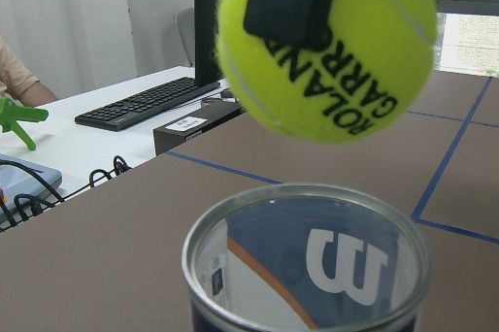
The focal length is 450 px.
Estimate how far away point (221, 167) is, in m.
0.672
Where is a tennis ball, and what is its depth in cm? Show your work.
Position in the image: (339, 93)
Edge pixels: (219, 59), (436, 13)
Size in pixels = √((436 - 219)² + (59 - 13)²) = 222 px
Real size ≈ 5.3 cm
Depth = focal length × real size / size in pixels = 450 × 5.3 / 222 = 10.7 cm
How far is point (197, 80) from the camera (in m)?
0.943
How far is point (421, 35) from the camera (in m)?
0.104
